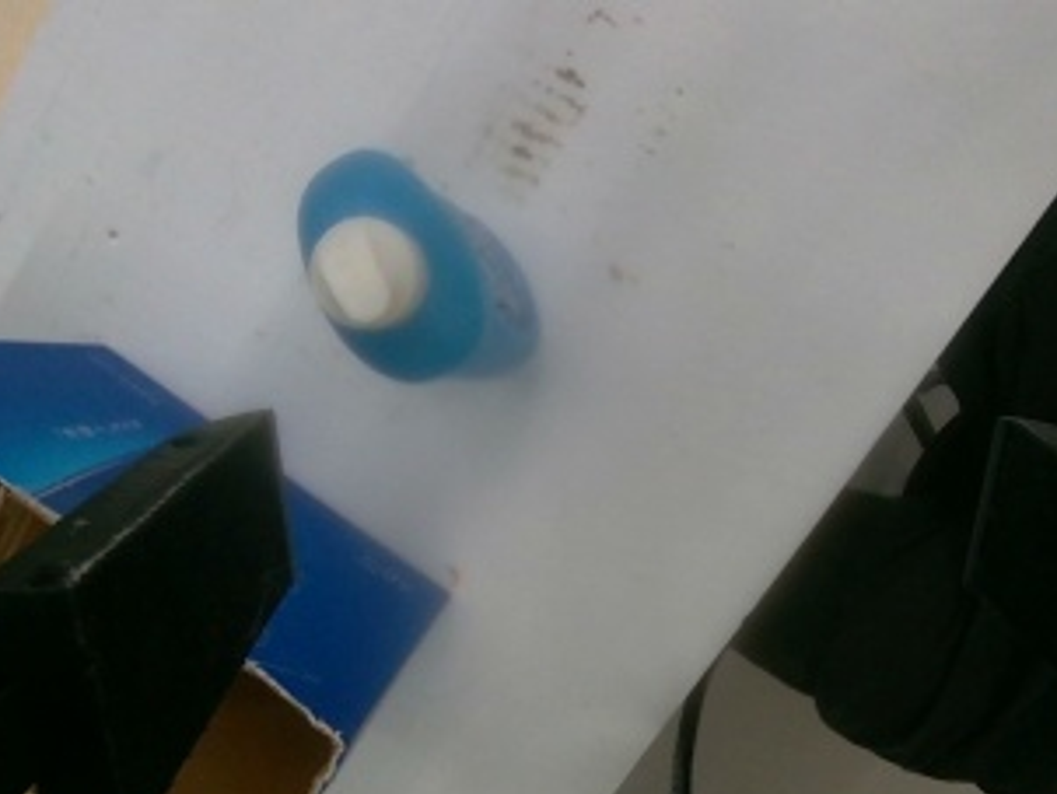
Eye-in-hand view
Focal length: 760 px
Hit the white cap at [365, 271] from its right side, as seen in the image: would it move toward the picture's middle?
No
If only the right half of the picture were kept, would the white cap at [365, 271] be cropped out?
Yes
